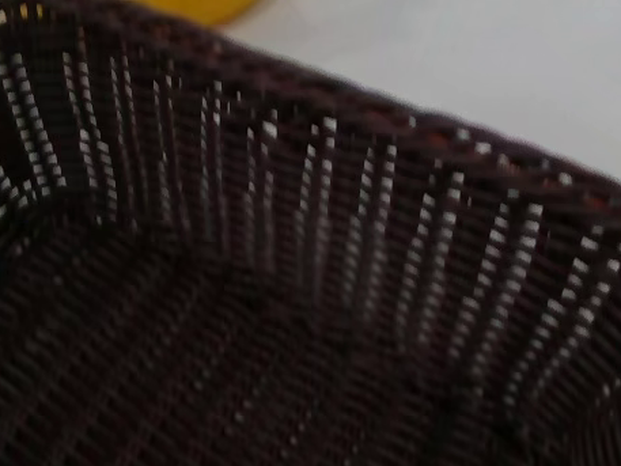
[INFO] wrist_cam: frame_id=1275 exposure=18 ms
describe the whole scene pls A close, slightly blurry view into a dark brown woven container, with light showing through the gaps in its side. Behind it is a plain pale grey-white surface, with part of something yellow at the top edge. Nothing can be seen lying in the visible part of the container.
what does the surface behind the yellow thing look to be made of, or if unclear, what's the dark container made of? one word Wicker
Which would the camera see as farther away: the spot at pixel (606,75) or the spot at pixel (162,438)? spot at pixel (606,75)
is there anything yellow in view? Yes, at the top edge.
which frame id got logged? 1275
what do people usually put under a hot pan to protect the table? A trivet or heat-proof mat.
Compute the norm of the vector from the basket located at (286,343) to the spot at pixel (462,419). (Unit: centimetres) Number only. 8.1
